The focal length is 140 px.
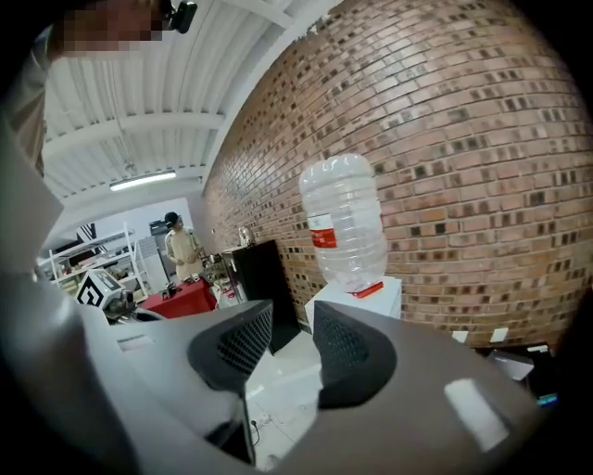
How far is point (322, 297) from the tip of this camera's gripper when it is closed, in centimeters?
48.2

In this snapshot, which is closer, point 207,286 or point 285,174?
point 285,174

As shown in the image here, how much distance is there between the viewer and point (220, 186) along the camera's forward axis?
6.615ft

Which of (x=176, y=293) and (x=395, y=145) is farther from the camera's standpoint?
(x=176, y=293)

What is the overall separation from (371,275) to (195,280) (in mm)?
1924

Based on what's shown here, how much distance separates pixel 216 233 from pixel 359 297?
3199 millimetres

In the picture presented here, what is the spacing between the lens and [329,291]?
54.6cm

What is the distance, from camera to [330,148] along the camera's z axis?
678 mm

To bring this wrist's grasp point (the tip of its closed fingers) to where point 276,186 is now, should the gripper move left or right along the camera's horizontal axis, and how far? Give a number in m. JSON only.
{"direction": "left", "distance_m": 0.123}

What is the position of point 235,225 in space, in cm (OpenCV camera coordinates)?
(-81.7, -11.2, 191.5)

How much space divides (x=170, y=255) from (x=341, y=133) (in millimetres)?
2412

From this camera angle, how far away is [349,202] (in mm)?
348

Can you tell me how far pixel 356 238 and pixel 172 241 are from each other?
2258mm

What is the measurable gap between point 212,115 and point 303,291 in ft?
7.962

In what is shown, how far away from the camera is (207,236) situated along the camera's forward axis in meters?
3.641

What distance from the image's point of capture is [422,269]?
504 mm

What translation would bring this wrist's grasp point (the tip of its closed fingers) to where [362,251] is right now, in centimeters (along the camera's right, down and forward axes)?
(20.2, -0.2, 26.1)

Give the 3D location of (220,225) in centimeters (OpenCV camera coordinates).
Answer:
(-142.2, -15.3, 254.8)

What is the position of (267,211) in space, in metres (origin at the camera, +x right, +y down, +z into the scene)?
(-0.234, -0.206, 1.252)

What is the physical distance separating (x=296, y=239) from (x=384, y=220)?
64.6cm

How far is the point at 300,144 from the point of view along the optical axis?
2.617 ft

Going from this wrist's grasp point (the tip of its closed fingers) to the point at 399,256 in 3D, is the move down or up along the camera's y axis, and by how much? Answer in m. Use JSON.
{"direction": "down", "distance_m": 0.056}

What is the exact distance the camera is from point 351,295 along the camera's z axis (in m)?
0.457

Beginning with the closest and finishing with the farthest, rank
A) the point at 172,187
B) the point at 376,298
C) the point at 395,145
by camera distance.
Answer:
the point at 376,298 → the point at 395,145 → the point at 172,187

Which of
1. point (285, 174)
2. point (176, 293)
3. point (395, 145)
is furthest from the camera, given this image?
point (176, 293)

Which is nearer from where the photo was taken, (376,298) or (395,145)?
(376,298)

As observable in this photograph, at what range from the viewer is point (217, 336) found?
51 millimetres
